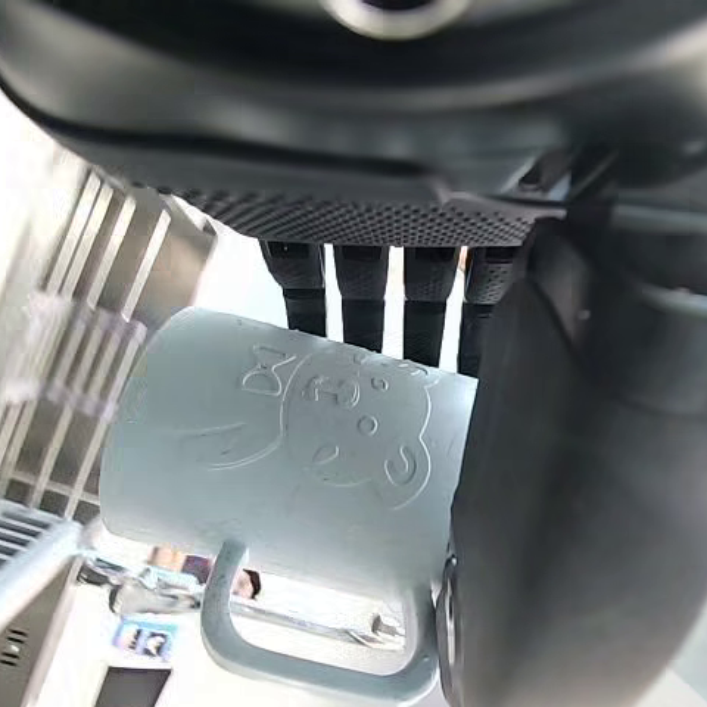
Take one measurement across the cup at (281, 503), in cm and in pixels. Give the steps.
Actual span ~ 8.2 cm
Endpoints: (249, 674), (314, 336)
Span in the image = sqrt((314 - 249)**2 + (674 - 336)**2) = 344 px
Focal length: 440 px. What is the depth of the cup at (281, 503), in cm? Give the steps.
Distance = focal length * actual span / span in the image = 440 * 8.2 / 344 = 10.5 cm
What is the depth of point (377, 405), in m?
0.110
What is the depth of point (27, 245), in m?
0.216
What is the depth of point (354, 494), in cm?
10.4
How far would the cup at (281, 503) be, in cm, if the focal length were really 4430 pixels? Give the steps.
Distance = focal length * actual span / span in the image = 4430 * 8.2 / 344 = 105.6 cm
